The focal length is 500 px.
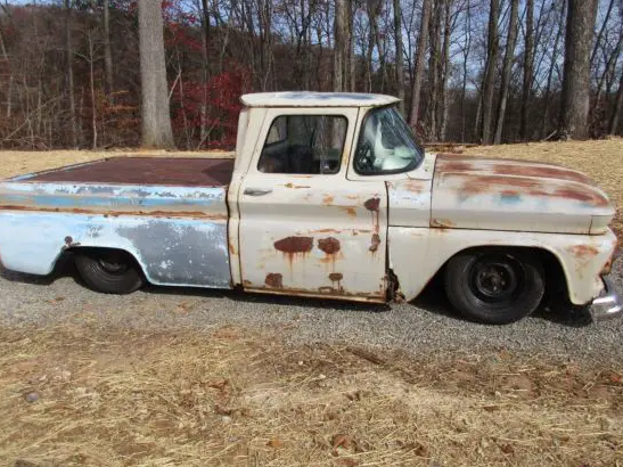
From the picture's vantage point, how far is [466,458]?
249cm

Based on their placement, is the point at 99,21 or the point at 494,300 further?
the point at 99,21

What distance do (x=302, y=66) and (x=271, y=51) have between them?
302 cm

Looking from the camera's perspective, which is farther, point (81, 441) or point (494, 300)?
point (494, 300)

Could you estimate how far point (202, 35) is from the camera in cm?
2609

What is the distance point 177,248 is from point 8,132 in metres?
19.5

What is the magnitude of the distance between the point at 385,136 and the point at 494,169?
35.4 inches

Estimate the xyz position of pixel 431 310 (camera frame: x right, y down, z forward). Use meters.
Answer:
(0.97, 0.62, 4.09)

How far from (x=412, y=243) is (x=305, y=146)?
1.11 m

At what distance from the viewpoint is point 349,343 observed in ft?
11.9

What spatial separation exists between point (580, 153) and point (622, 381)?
7273 mm

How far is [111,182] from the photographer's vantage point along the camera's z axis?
4239 millimetres

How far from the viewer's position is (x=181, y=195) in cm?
396

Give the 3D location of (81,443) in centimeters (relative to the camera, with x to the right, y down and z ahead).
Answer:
(-119, 109, 262)

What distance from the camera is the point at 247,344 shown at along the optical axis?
362 cm

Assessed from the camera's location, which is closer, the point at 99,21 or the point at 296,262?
the point at 296,262

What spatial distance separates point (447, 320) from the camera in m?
3.91

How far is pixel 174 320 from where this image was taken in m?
4.02

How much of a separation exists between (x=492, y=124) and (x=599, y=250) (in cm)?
4386

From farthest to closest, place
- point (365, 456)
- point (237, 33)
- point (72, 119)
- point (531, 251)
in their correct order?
point (237, 33) → point (72, 119) → point (531, 251) → point (365, 456)

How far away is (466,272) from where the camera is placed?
3769 mm

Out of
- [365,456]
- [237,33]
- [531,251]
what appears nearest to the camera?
[365,456]

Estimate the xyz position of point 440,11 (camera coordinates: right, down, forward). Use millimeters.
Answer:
(6607, -11377, 25713)
